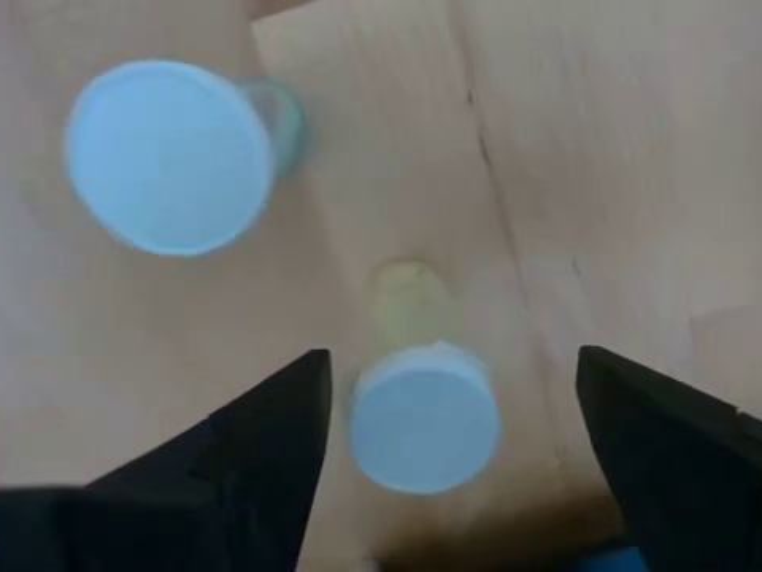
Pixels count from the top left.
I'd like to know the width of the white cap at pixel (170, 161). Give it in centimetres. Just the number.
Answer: 2.6
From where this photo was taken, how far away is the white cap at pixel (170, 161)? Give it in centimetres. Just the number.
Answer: 6.6
